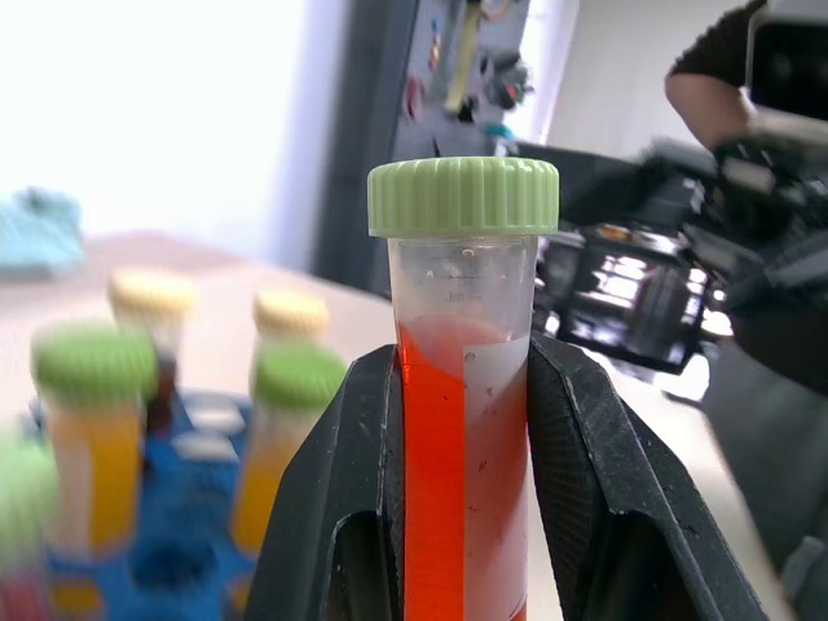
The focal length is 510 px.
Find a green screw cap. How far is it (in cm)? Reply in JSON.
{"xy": [446, 197], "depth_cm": 7.7}
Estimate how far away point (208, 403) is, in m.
0.28
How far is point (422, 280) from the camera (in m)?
0.09
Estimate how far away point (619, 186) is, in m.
0.21
